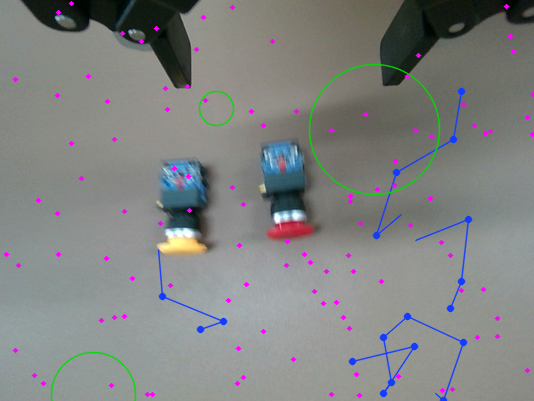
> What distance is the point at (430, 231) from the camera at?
266 millimeters
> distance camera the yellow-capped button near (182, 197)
267 millimeters
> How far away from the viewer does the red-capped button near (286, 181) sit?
262 millimeters
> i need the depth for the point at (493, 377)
241 millimeters
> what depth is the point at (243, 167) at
295 millimeters
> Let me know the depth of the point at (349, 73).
301 millimeters
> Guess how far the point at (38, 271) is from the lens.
296 millimeters
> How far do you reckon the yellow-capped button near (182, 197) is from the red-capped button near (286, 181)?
87 millimeters
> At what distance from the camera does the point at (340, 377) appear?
252 millimeters
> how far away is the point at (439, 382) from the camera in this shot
244 millimeters
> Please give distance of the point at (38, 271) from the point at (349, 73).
342 millimeters
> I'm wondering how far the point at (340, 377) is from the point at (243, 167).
192 millimeters
